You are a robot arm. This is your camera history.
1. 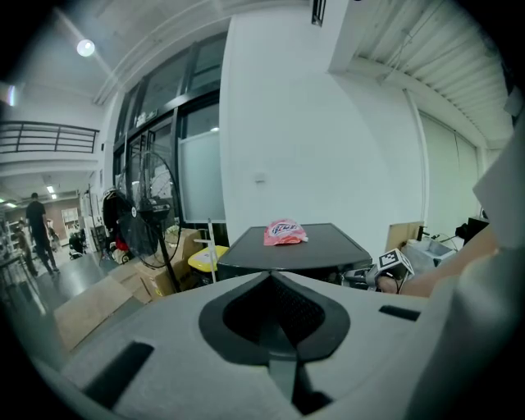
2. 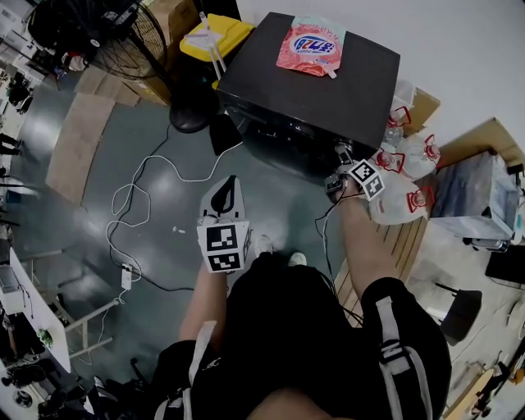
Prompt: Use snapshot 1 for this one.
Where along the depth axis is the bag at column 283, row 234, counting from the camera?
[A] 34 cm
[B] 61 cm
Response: [B]

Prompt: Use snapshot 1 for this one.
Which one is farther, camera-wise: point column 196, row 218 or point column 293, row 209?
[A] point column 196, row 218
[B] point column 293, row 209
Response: [A]

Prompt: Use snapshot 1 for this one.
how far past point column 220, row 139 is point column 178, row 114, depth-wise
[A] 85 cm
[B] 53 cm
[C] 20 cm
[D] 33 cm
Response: [D]

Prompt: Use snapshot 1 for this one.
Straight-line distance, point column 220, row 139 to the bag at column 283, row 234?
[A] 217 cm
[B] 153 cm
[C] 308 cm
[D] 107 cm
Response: [D]

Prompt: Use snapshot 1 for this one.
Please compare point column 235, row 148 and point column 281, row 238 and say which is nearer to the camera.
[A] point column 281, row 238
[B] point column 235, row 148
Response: [A]

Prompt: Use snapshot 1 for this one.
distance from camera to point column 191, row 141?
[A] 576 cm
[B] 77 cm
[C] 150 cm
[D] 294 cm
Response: [C]

